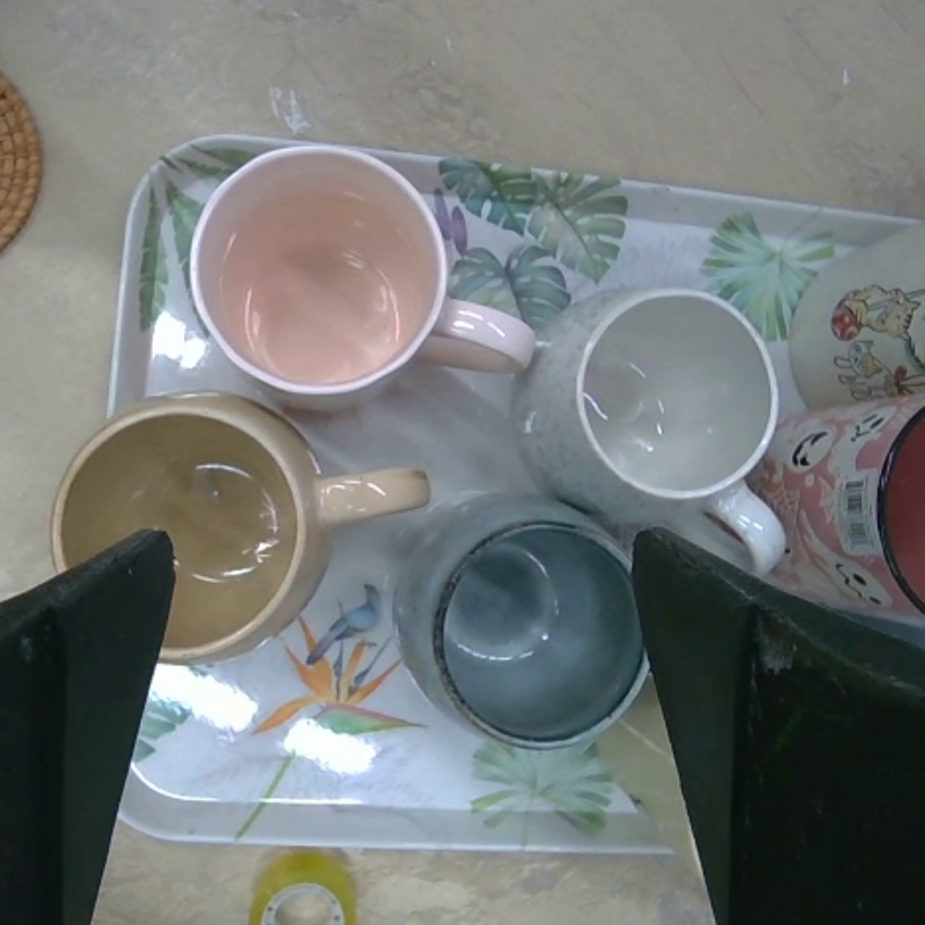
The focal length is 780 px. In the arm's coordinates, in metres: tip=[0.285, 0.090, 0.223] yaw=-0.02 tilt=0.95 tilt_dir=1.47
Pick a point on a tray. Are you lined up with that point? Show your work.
Tray: at (264, 747)
Where the gripper would land if lowered straight down: (362, 525)
Error right in the picture ~ -0.039 m
Error up in the picture ~ -0.102 m
Picture right, in the arm's axes = (cos(yaw), sin(yaw)) = (cos(-0.02), sin(-0.02)) = (1.000, -0.020)
Picture up, in the arm's axes = (-sin(yaw), cos(yaw)) = (0.020, 1.000)
Move = error right * picture right + error up * picture up = -0.039 * (1.000, -0.020) + (-0.102) * (0.020, 1.000) = (-0.041, -0.101) m
Target = tip + move = (0.285, 0.090) + (-0.041, -0.101) = (0.244, -0.011) m
Length of the move = sqrt((-0.041)**2 + (-0.101)**2) = 0.109 m
Lined up (within 0.02 m)? 0.109 >= 0.02, so no
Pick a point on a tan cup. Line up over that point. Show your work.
Tan cup: at (206, 468)
Where the gripper would land if lowered straight down: (362, 525)
Error right in the picture ~ -0.062 m
Error up in the picture ~ 0.023 m
Picture right, in the arm's axes = (cos(yaw), sin(yaw)) = (cos(-0.02), sin(-0.02)) = (1.000, -0.020)
Picture up, in the arm's axes = (-sin(yaw), cos(yaw)) = (0.020, 1.000)
Move = error right * picture right + error up * picture up = -0.062 * (1.000, -0.020) + 0.023 * (0.020, 1.000) = (-0.062, 0.024) m
Target = tip + move = (0.285, 0.090) + (-0.062, 0.024) = (0.223, 0.114) m
Length of the move = sqrt((-0.062)**2 + 0.024**2) = 0.066 m
Already lined up (within 0.02 m)? 0.066 >= 0.02, so no
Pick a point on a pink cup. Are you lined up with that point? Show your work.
Pink cup: at (924, 508)
Where the gripper would land if lowered straight down: (362, 525)
Error right in the picture ~ 0.242 m
Error up in the picture ~ 0.005 m
Picture right, in the arm's axes = (cos(yaw), sin(yaw)) = (cos(-0.02), sin(-0.02)) = (1.000, -0.020)
Picture up, in the arm's axes = (-sin(yaw), cos(yaw)) = (0.020, 1.000)
Move = error right * picture right + error up * picture up = 0.242 * (1.000, -0.020) + 0.005 * (0.020, 1.000) = (0.242, 0.000) m
Target = tip + move = (0.285, 0.090) + (0.242, 0.000) = (0.527, 0.090) m
Length of the move = sqrt(0.242**2 + 0.000**2) = 0.242 m
Lined up (within 0.02 m)? 0.242 >= 0.02, so no
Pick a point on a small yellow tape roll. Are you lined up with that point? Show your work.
Small yellow tape roll: at (304, 874)
Where the gripper would land if lowered straight down: (362, 525)
Error right in the picture ~ -0.022 m
Error up in the picture ~ -0.156 m
Picture right, in the arm's axes = (cos(yaw), sin(yaw)) = (cos(-0.02), sin(-0.02)) = (1.000, -0.020)
Picture up, in the arm's axes = (-sin(yaw), cos(yaw)) = (0.020, 1.000)
Move = error right * picture right + error up * picture up = -0.022 * (1.000, -0.020) + (-0.156) * (0.020, 1.000) = (-0.025, -0.156) m
Target = tip + move = (0.285, 0.090) + (-0.025, -0.156) = (0.260, -0.066) m
Length of the move = sqrt((-0.025)**2 + (-0.156)**2) = 0.158 m
Lined up (within 0.02 m)? 0.158 >= 0.02, so no
